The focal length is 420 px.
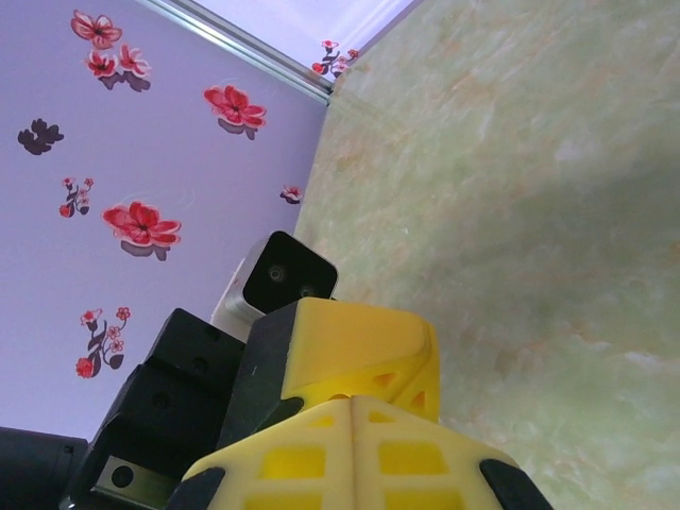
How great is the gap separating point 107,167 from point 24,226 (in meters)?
0.145

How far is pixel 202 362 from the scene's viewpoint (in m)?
0.148

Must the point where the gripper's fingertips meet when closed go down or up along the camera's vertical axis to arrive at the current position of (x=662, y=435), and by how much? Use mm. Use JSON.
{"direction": "down", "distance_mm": 50}

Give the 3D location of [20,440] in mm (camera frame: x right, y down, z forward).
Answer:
(-128, 73, 163)

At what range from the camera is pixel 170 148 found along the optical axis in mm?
706

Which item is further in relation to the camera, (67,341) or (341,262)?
(67,341)

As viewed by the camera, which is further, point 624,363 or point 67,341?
point 67,341

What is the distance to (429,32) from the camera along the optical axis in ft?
1.700

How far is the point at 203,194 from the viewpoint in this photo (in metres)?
0.728

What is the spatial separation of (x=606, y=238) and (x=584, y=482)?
0.454 feet

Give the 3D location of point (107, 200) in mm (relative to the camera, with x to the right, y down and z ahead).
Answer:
(-374, -88, 652)

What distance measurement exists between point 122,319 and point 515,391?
598 mm

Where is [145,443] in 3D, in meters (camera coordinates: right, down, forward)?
(-0.063, 0.059, 0.130)

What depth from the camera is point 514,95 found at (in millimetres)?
354

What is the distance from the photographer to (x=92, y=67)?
65.4 centimetres

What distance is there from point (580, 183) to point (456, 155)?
0.460 ft

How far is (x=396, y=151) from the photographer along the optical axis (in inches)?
19.49

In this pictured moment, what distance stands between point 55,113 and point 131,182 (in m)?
0.143

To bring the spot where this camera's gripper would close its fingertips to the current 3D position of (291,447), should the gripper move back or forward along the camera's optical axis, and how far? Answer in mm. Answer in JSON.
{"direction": "back", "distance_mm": 21}

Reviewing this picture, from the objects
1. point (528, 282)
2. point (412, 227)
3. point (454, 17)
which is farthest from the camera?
point (454, 17)

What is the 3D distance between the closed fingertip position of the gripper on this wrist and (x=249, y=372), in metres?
0.045

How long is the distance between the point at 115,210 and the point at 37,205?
102 mm

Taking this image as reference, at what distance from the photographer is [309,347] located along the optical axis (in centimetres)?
10.8

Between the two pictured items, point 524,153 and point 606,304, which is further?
point 524,153

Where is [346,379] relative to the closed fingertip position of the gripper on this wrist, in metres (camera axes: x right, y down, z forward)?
(-0.001, -0.006, 0.008)

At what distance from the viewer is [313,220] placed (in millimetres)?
645

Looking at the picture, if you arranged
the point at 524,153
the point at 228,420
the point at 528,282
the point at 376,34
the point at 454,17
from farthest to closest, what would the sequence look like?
the point at 376,34, the point at 454,17, the point at 524,153, the point at 528,282, the point at 228,420
